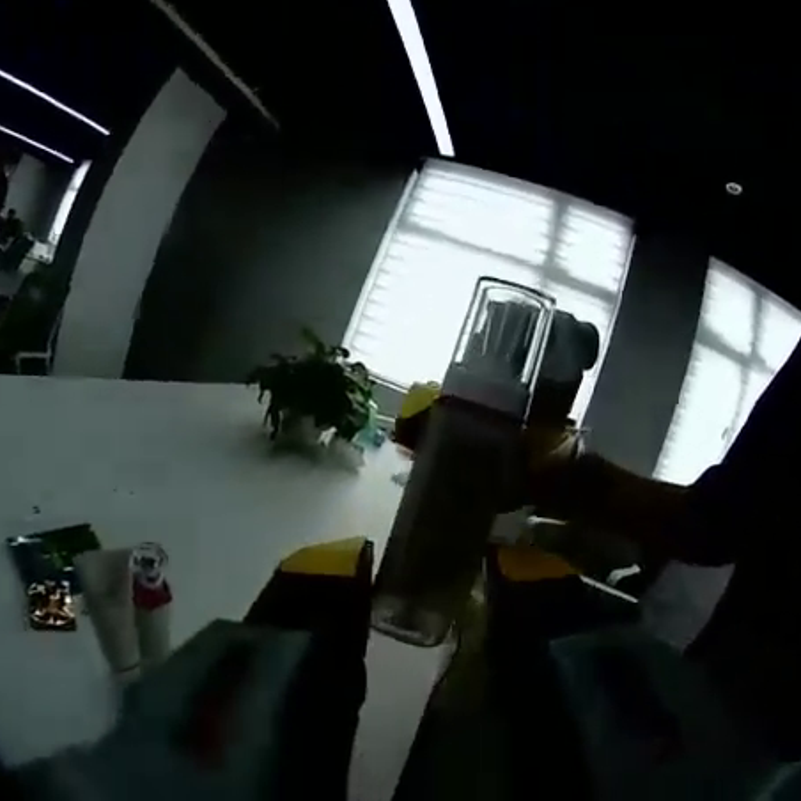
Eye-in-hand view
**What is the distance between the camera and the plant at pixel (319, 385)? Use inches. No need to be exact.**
About 42in

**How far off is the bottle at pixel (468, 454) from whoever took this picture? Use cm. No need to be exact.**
About 10cm

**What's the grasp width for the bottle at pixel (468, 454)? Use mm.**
About 31mm

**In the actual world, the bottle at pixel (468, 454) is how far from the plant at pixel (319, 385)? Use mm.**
About 1010mm

